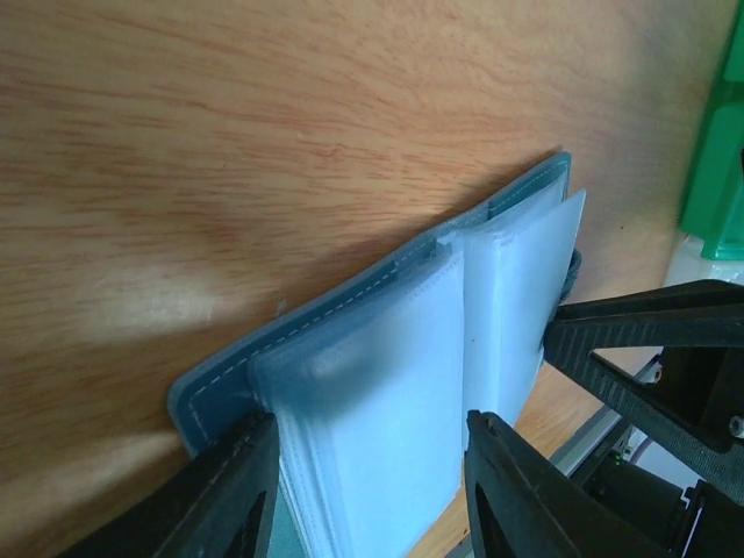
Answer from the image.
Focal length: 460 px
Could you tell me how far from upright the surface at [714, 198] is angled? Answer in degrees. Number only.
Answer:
33
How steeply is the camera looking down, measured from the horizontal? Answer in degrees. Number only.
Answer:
39
